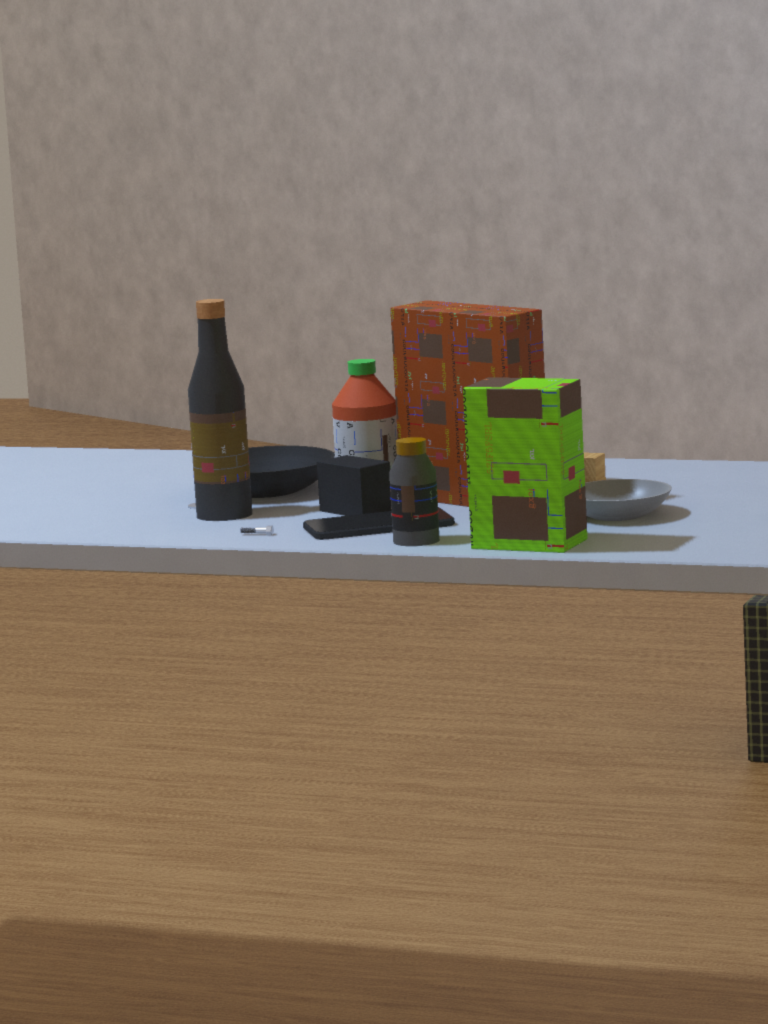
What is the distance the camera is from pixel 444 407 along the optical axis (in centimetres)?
341.2

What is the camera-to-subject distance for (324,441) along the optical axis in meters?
7.681

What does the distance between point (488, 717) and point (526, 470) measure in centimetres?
211.9

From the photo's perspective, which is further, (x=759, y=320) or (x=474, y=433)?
(x=759, y=320)

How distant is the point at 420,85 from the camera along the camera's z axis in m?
7.209

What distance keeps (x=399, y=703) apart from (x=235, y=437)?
201.2cm

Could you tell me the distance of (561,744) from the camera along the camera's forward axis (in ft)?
16.628

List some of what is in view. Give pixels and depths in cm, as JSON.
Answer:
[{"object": "phone", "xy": [360, 525], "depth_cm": 331.2}, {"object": "bottle", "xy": [218, 423], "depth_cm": 339.4}]

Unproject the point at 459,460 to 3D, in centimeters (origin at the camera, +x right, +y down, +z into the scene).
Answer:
(8.0, -5.4, 341.0)

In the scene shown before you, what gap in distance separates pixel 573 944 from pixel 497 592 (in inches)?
79.58

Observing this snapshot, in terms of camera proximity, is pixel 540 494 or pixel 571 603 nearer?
pixel 540 494

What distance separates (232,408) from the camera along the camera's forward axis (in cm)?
339.7

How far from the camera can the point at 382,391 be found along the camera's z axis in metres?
3.472

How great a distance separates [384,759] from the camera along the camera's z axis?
5041 millimetres

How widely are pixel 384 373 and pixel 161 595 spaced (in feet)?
4.505

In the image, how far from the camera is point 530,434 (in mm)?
3155

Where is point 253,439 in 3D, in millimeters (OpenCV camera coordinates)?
(-319, -177, 7884)

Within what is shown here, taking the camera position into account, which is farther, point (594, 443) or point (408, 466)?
point (594, 443)
